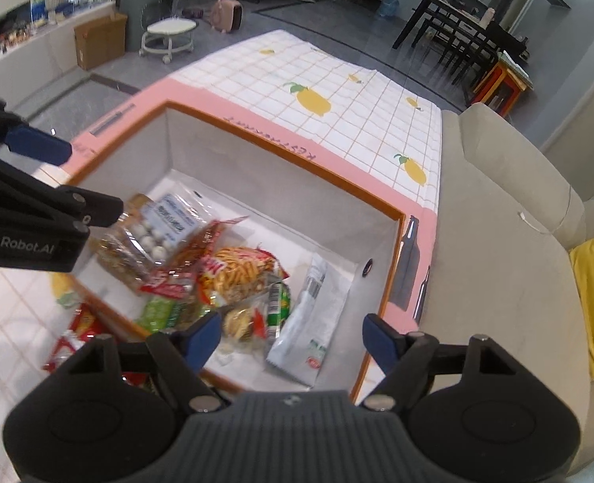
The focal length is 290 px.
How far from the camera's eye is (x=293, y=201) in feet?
1.09

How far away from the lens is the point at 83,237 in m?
0.10

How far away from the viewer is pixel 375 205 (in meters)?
0.29

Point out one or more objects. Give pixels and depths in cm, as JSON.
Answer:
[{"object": "white pouch", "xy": [310, 316], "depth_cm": 30.3}, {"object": "box", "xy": [284, 192], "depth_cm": 32.6}, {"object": "chips bag", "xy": [243, 273], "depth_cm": 26.3}, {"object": "red pack", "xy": [75, 336], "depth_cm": 22.0}]

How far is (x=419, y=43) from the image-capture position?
2.91 meters

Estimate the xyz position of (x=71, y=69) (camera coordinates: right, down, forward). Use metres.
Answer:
(-1.206, -0.943, 1.043)

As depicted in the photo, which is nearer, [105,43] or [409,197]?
[409,197]

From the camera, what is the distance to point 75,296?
25.6cm

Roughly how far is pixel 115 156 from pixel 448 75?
335.8 cm

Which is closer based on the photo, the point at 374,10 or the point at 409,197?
the point at 409,197

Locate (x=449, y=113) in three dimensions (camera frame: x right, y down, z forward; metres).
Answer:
(0.506, -0.427, 0.823)

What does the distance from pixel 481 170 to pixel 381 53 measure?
2.08 m

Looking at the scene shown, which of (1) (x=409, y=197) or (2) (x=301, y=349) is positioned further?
(1) (x=409, y=197)

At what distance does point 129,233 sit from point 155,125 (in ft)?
0.41

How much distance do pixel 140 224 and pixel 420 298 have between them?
36.1 centimetres

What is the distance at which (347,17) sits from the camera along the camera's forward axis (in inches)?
103.80

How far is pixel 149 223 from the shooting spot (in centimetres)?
28.2

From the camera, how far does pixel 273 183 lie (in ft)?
1.06
